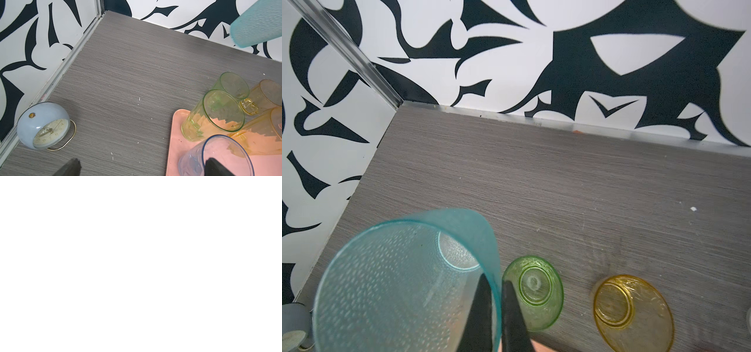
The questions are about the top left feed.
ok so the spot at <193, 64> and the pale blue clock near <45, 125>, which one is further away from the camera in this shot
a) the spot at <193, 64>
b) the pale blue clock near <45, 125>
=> a
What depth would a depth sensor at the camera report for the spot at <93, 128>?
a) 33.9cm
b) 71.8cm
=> a
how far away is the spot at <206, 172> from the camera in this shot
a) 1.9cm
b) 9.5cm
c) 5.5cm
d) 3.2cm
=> b
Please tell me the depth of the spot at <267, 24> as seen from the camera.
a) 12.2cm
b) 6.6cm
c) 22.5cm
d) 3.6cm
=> c
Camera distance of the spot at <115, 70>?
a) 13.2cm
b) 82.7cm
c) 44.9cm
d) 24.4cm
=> c
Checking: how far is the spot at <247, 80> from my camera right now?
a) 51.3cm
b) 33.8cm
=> a
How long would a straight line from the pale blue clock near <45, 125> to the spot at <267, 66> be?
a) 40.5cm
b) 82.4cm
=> b
